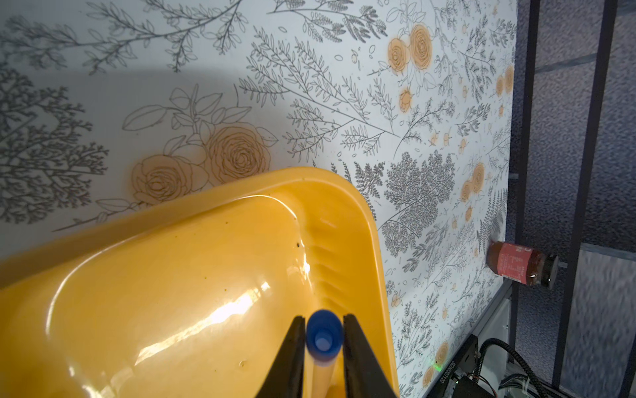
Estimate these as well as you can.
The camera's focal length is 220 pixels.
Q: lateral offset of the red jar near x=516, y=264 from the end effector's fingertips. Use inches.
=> 12.9 inches right
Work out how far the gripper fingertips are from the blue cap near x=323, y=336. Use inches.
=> Approx. 0.6 inches
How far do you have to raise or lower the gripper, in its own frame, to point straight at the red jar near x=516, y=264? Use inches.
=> 6.8 inches down
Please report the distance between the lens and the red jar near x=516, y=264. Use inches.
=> Approx. 14.7 inches
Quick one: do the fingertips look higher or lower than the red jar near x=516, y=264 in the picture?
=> Lower
